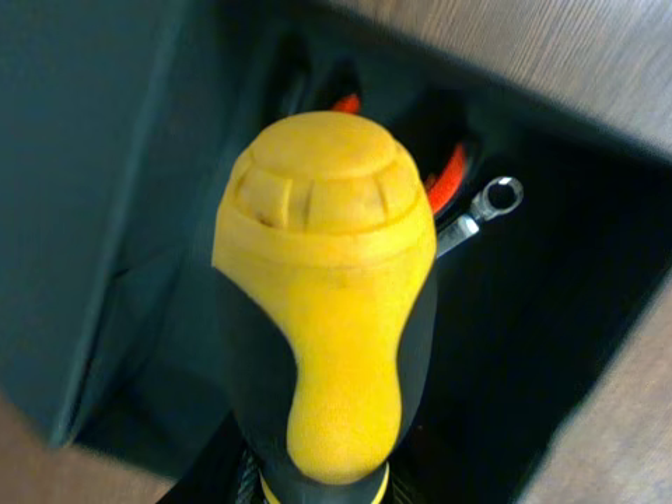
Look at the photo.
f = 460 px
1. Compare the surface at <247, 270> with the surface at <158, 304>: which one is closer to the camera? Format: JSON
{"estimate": "surface at <247, 270>"}
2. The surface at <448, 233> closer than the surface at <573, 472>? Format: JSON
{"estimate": true}
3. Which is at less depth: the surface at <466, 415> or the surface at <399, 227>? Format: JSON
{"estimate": "surface at <399, 227>"}
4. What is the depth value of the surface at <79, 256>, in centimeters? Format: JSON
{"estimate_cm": 16.5}
